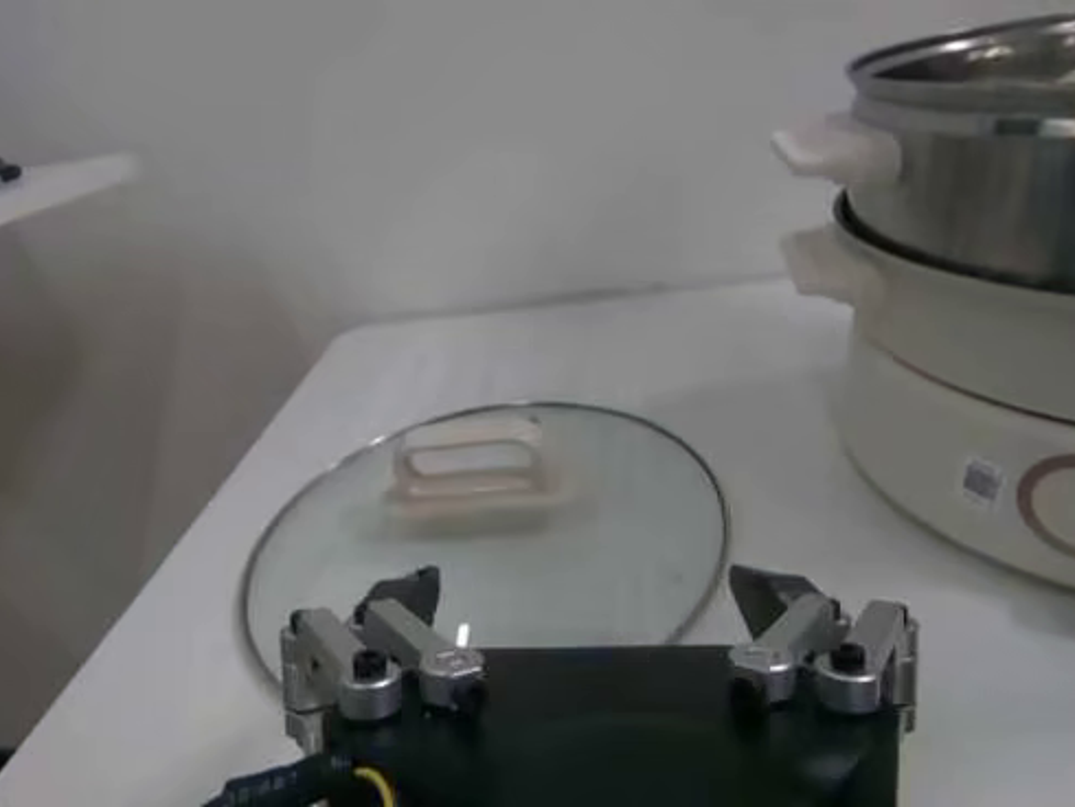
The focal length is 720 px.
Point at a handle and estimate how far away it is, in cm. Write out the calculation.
Location: (836, 150)
Opposite edges: (775, 150), (900, 150)
Size in pixels = 900 − 775 = 125 px
Actual size ≈ 5.7 cm
Depth = focal length × actual size ÷ size in pixels = 720 × 5.7 ÷ 125 = 32.8 cm
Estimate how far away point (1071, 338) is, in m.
0.272
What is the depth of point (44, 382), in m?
0.834
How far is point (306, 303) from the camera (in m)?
0.765
